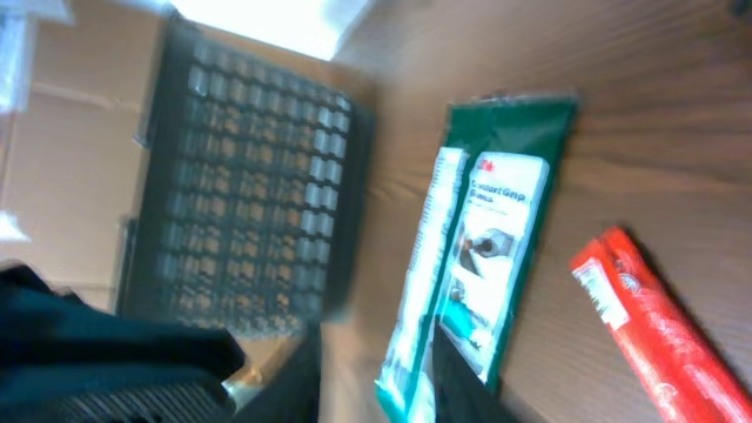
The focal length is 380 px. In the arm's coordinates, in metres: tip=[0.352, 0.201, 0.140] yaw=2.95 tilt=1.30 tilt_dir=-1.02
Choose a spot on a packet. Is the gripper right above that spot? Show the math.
Packet: pixel (508, 131)
Going straight down, the gripper lands at: (725, 353)
Gap right in the picture ≈ -0.087 m
Gap up in the picture ≈ 0.149 m
Picture right, in the arm's axes = (cos(yaw), sin(yaw)) = (cos(2.95), sin(2.95)) = (-0.982, 0.190)
Picture up, in the arm's axes = (-sin(yaw), cos(yaw)) = (-0.190, -0.982)
Move = gap right * picture right + gap up * picture up = -0.087 * (-0.982, 0.190) + 0.149 * (-0.190, -0.982) = (0.057, -0.163) m
Goal = tip + move = (0.352, 0.201) + (0.057, -0.163) = (0.409, 0.038) m
Length of the move = sqrt(0.057^2 + (-0.163)^2) = 0.173 m
Lined up (within 0.02 m)? 0.173 >= 0.02, so no
